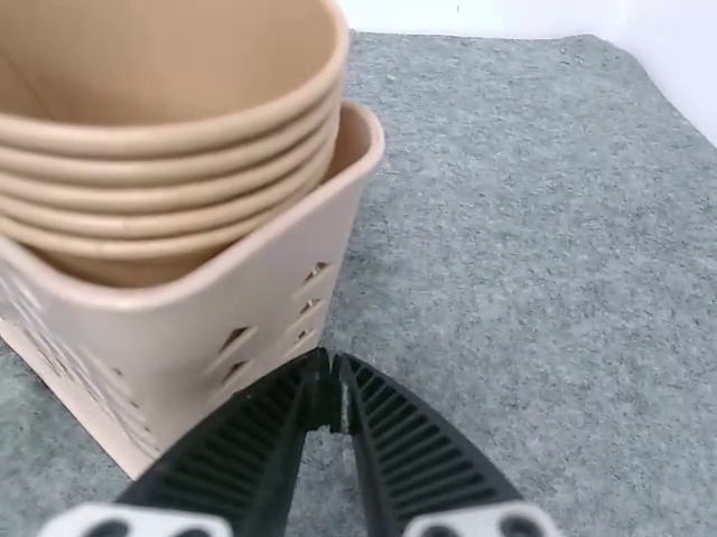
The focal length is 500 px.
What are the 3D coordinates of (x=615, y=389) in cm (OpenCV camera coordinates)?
(13.3, 6.5, 27.5)

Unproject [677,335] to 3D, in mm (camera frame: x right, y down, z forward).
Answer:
(186, 40, 307)

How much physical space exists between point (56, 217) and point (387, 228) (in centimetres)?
25.0

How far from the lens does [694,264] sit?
0.349 meters

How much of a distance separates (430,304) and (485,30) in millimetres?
350

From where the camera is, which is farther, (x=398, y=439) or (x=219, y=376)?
(x=219, y=376)

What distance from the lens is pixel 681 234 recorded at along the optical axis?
1.206 feet

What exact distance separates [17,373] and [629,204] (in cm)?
39.4

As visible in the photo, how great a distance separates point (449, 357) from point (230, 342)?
0.174m

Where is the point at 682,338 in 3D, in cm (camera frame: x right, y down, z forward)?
(18.9, 4.2, 30.6)

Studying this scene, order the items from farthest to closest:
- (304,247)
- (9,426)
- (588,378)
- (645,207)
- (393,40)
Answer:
1. (393,40)
2. (645,207)
3. (588,378)
4. (9,426)
5. (304,247)

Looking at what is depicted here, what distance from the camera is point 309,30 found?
102mm

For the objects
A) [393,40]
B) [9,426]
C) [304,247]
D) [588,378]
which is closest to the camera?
[304,247]

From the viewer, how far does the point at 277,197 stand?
88 mm

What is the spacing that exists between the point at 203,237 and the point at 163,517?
42 millimetres

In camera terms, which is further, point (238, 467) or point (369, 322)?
point (369, 322)

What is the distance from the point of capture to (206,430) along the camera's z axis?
9.5cm

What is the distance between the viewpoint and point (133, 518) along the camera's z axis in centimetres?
7.2

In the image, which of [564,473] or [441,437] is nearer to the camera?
[441,437]

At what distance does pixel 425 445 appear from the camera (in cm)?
9.6

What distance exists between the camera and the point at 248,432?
97mm

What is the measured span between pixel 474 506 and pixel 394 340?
0.187 meters

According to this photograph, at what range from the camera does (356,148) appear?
0.114 meters
